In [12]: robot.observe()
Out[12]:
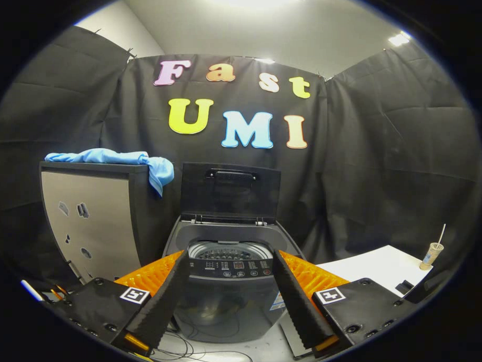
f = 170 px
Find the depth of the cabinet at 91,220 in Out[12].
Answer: 28.6 cm.
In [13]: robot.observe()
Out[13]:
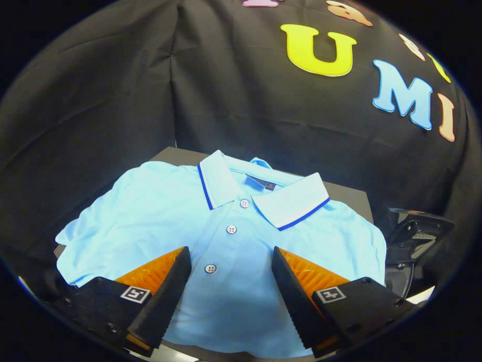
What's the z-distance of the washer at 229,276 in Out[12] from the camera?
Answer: It's roughly 28.2 cm from the lens.
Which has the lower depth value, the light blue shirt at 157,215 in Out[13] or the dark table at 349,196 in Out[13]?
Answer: The light blue shirt, by the look of it.
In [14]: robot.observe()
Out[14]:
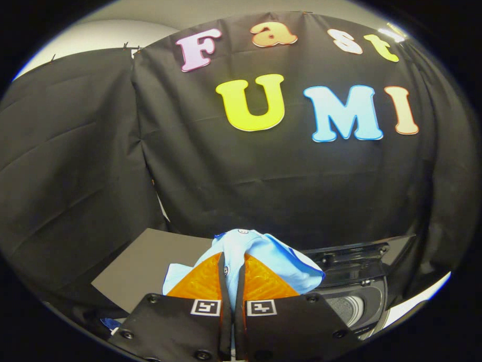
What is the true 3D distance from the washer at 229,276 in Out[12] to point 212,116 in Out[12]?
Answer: They're about 112.4 cm apart.
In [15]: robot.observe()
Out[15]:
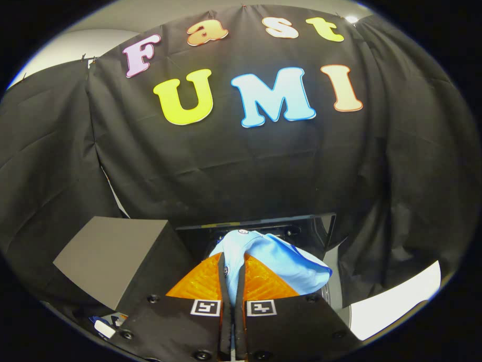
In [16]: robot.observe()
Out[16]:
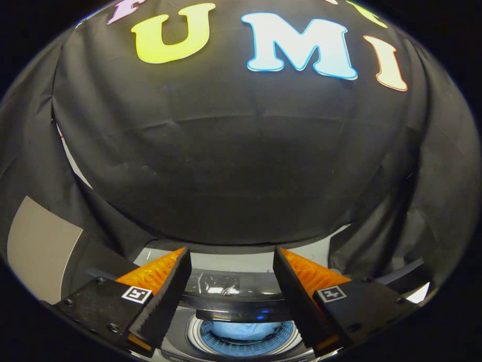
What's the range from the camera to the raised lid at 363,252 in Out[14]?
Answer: Roughly 27.8 cm.
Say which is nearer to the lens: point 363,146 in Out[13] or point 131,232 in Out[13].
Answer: Point 131,232 in Out[13] sits closer.
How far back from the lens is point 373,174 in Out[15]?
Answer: 78.6 cm, roughly.
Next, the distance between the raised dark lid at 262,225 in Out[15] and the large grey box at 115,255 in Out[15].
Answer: My estimate is 36.7 cm.
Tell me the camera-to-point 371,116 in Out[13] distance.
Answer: It's about 52.3 cm away.
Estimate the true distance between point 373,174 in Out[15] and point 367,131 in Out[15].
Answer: Close to 29.2 cm.
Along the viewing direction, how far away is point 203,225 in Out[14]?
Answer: It's about 102.4 cm away.
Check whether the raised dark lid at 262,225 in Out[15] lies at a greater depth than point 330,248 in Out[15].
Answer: No
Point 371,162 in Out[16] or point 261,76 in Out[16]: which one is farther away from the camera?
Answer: My answer is point 371,162 in Out[16].
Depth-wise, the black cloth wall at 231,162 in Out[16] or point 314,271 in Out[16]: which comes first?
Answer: point 314,271 in Out[16]
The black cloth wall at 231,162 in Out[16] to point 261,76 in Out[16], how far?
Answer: They're about 36.7 cm apart.
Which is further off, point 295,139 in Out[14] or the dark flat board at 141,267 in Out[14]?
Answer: Point 295,139 in Out[14] is deeper.
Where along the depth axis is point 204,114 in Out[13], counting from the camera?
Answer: Roughly 70.2 cm.
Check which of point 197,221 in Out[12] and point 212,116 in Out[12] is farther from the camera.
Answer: Looks like point 212,116 in Out[12].
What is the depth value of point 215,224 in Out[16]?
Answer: It's 86.5 cm away.
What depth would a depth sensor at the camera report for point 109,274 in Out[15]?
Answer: 23.5 cm from the camera.
